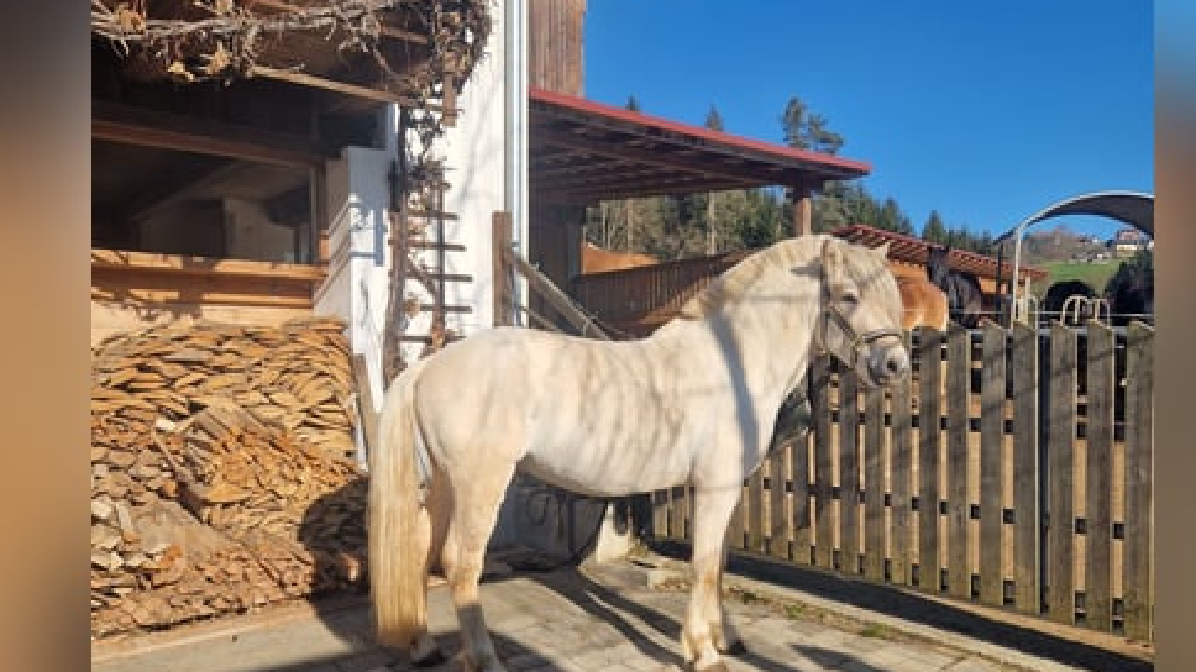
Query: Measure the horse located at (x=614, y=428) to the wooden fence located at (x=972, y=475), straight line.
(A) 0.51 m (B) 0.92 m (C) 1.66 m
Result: (C)
